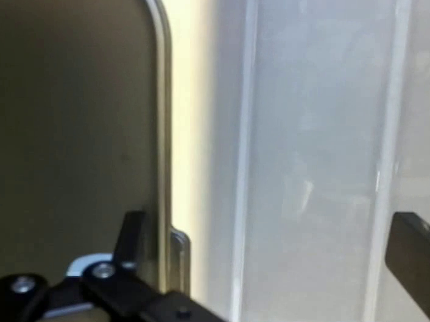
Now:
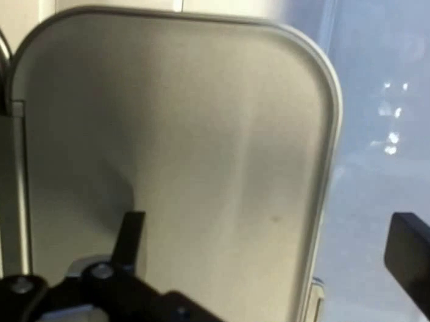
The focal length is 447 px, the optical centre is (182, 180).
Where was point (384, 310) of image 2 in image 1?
[335, 273]
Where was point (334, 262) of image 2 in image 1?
[283, 229]
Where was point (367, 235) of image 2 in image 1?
[309, 200]
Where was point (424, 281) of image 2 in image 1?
on the gripper
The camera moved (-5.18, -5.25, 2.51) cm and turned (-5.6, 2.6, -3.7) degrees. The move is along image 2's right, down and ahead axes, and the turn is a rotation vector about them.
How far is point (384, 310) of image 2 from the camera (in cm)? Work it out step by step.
Match in image 1: (335, 273)
Lens distortion: small
Corrected for the turn = (335, 273) rotated by (5.6, -2.6, 3.7) degrees = (306, 236)
Parallax in x = 306 - 384 = -78 px
Pixels from centre = 306 - 182 = 124 px
Depth = (focal length * move right - pixels from centre * move ahead) / parallax = (447 * (-5.18) - 124 * 2.51) / (-78) = (-2315.46 - 311.24) / (-78) = -2626.7 / (-78) = 33.7 cm
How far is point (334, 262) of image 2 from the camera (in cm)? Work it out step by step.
Match in image 1: (283, 229)
Lens distortion: small
Corrected for the turn = (283, 229) rotated by (5.6, -2.6, 3.7) degrees = (259, 191)
Parallax in x = 259 - 334 = -75 px
Pixels from centre = 259 - 182 = 77 px
Depth = (focal length * move right - pixels from centre * move ahead) / parallax = (447 * (-5.18) - 77 * 2.51) / (-75) = (-2315.46 - 193.27) / (-75) = -2508.73 / (-75) = 33.4 cm
